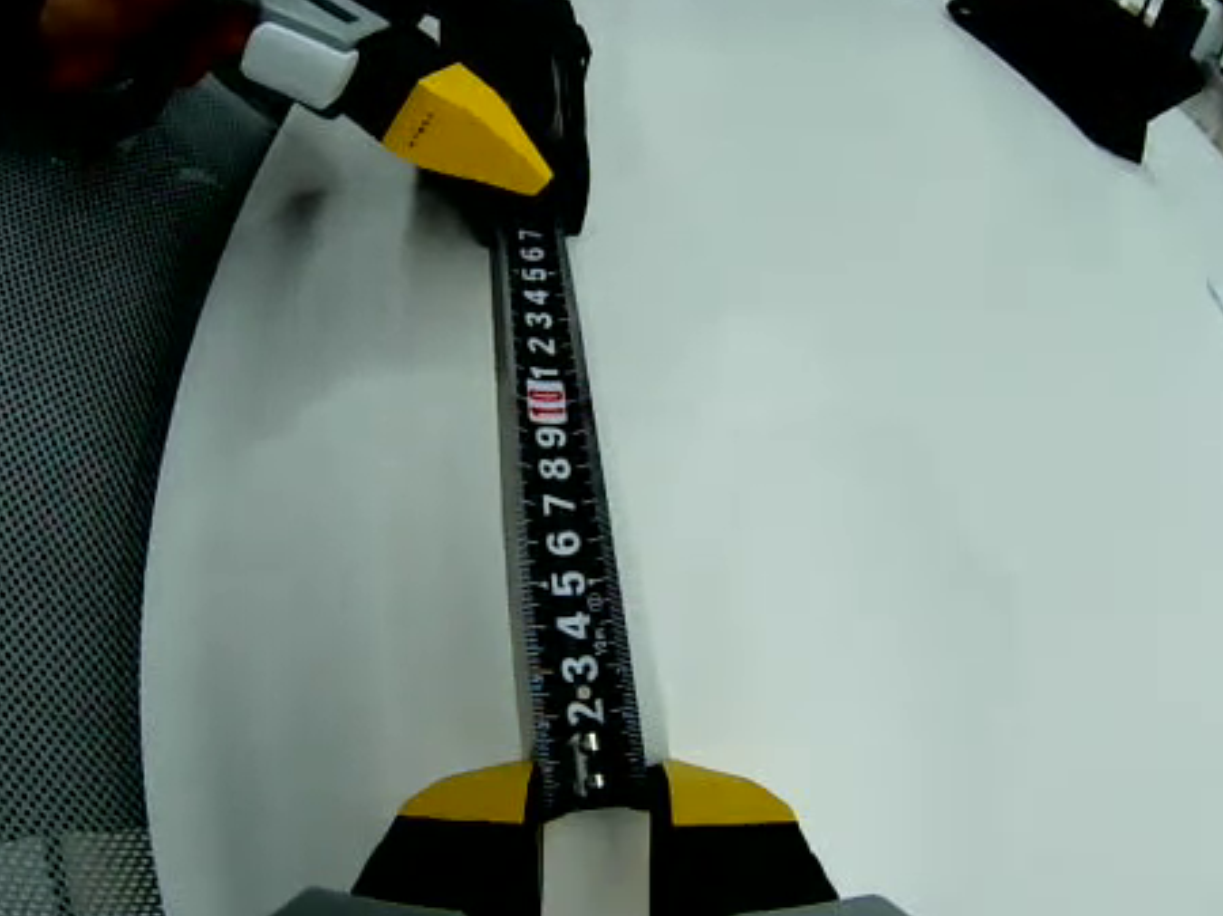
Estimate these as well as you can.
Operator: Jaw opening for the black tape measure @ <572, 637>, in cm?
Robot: 2.3 cm
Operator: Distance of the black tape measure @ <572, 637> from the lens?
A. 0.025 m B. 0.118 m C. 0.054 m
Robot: B.
